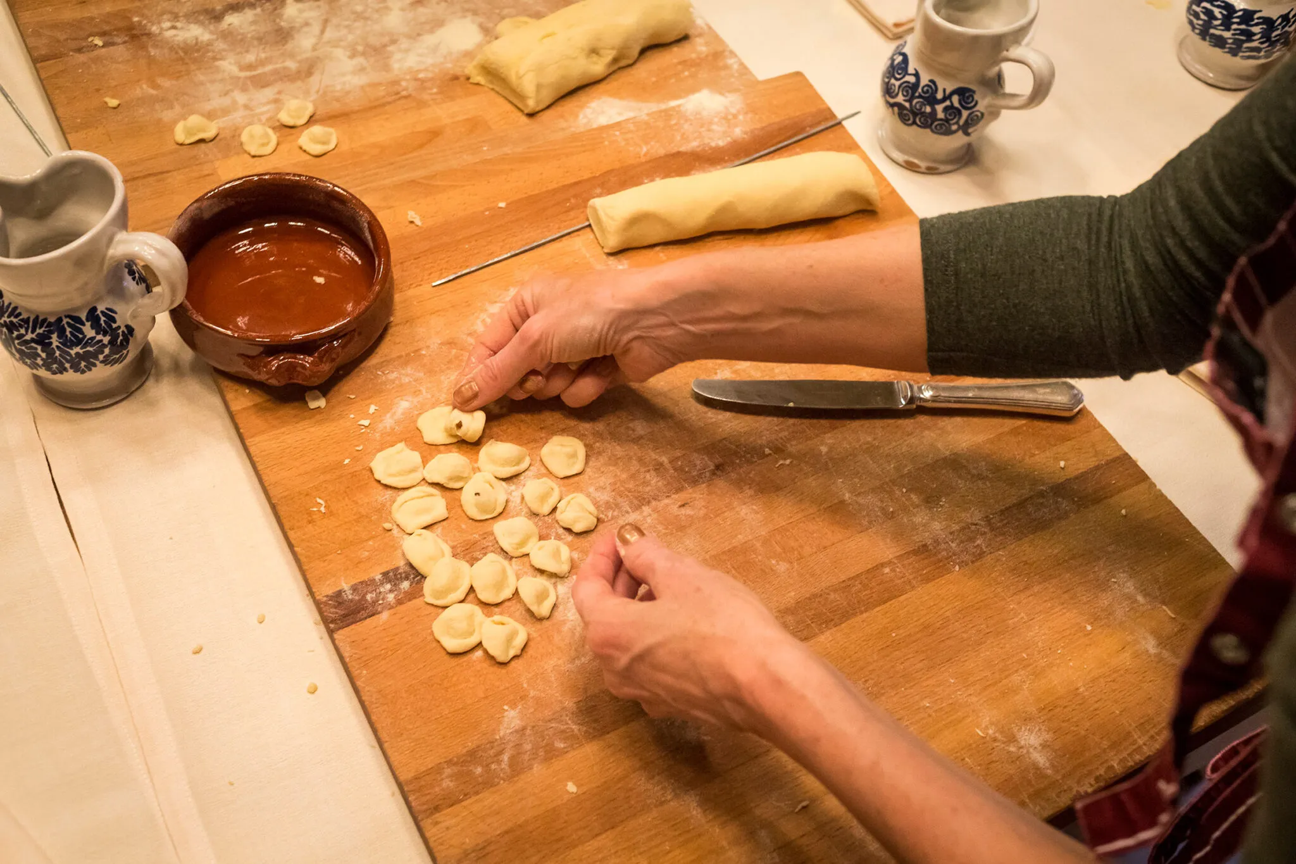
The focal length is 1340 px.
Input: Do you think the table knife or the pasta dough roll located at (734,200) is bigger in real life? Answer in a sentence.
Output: Between the table knife and the pasta dough roll located at (734,200), the one that would be longer end to end is the table knife.
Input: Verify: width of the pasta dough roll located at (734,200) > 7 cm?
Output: no
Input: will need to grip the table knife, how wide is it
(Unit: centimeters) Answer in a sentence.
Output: To grasp the table knife, the gripper must open about 1.6 cm.
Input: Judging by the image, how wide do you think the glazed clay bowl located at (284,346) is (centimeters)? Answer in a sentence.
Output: The glazed clay bowl located at (284,346) has a width of 12.6 cm.
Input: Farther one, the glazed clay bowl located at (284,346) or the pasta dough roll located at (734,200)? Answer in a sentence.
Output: From the camera's viewpoint, the farther of the glazed clay bowl located at (284,346) and the pasta dough roll located at (734,200) is the pasta dough roll.
